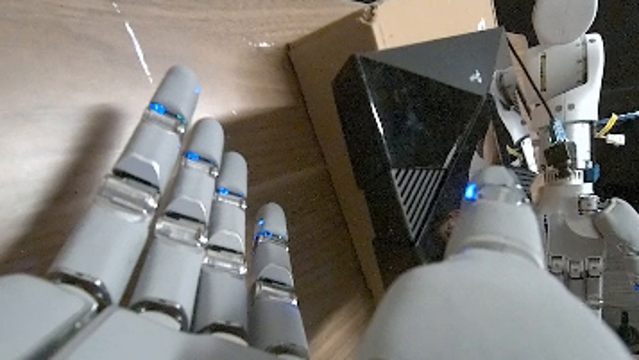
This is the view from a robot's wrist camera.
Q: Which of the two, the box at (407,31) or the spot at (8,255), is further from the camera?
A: the box at (407,31)
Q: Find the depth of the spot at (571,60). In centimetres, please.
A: 55.3 centimetres
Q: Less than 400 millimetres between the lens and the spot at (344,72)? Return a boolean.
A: true
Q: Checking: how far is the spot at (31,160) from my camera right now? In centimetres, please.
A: 14.0 centimetres
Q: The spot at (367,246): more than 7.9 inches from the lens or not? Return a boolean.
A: true
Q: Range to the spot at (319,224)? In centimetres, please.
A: 26.7 centimetres
